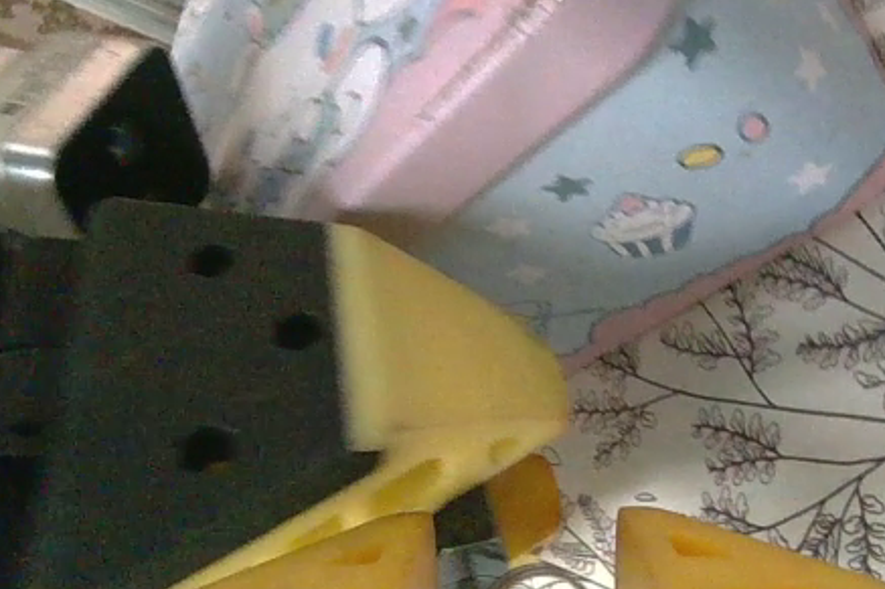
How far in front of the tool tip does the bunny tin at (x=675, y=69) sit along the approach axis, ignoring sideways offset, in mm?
31 millimeters.

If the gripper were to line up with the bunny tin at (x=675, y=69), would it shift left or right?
Right.

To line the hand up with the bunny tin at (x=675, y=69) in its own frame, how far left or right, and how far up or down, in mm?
19 millimeters right and 50 millimeters up.

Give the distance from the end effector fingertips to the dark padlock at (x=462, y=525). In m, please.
0.013 meters.

